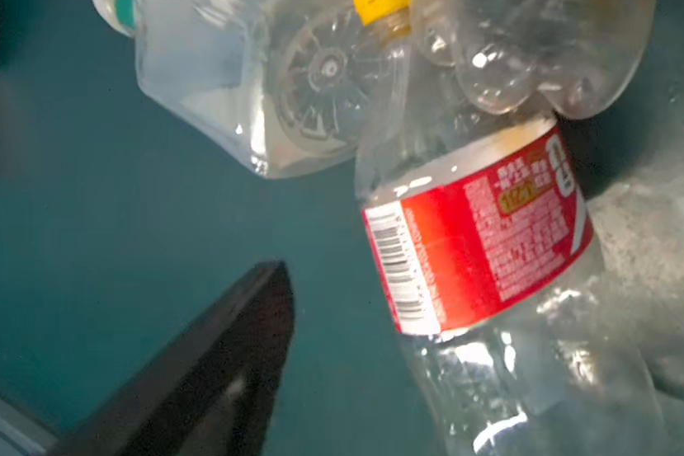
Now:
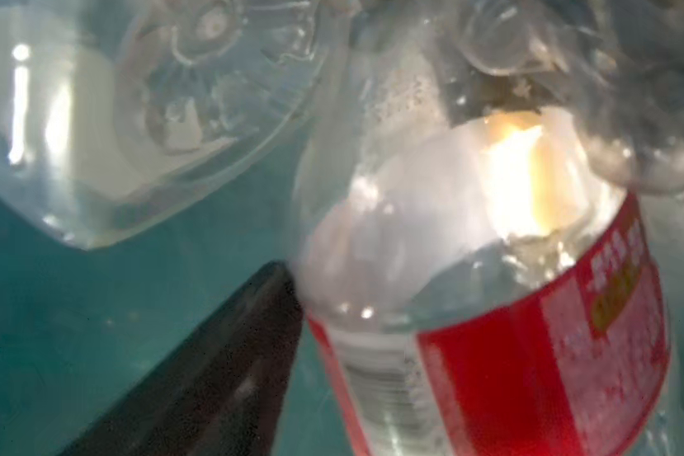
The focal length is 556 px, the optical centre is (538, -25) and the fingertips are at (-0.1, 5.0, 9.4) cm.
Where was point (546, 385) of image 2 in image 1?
[468, 236]
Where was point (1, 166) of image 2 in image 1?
[235, 146]
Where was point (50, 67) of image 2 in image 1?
[255, 90]
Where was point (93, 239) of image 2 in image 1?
[271, 184]
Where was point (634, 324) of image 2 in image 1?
[536, 220]
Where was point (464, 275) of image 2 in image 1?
[424, 171]
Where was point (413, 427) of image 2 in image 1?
[404, 263]
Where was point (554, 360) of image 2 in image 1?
[473, 223]
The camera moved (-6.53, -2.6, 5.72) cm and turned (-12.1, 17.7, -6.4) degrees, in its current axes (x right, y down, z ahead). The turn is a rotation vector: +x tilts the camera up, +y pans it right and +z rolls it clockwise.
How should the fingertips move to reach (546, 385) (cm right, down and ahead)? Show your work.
Same point in image 1: (468, 236)
Lens distortion: small
Corrected for the turn = (468, 236) rotated by (12.1, -17.7, 6.4) degrees = (269, 102)
Shift in y = 102 - 385 = -283 px
Pixels from centre = 102 - (-25) = 127 px
Depth = (focal length × move down - pixels from centre × move ahead) / shift = (556 × (-2.6) - 127 × 5.72) / (-283) = (-1445.6 - 726.44) / (-283) = -2172.04 / (-283) = 7.7 cm
Right of the camera ≈ 0.1 cm
Down from the camera ≈ 5.3 cm
From the fingertips = (right, down, depth) - fingertips = (0.1, 5.3, 7.7) - (-0.1, 5.0, 9.4) = (0.2, 0.3, -1.7) cm
Is that point where the fingertips would close? yes
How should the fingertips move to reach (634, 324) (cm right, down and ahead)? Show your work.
Same point in image 1: (536, 220)
Lens distortion: small
Corrected for the turn = (536, 220) rotated by (12.1, -17.7, 6.4) degrees = (343, 88)
Shift in x = 343 - 634 = -291 px
Pixels from centre = 343 - 538 = -195 px
Depth = (focal length × move right - pixels from centre × move ahead) / shift = (556 × (-6.53) - (-195) × 5.72) / (-291) = (-3630.68 - (-1115.4)) / (-291) = -2515.28 / (-291) = 8.6 cm
Right of the camera ≈ 1.5 cm
Down from the camera ≈ 5.1 cm
From the fingertips = (right, down, depth) - fingertips = (1.5, 5.1, 8.6) - (-0.1, 5.0, 9.4) = (1.6, 0.1, -0.8) cm
Is that point where the fingertips would close? yes
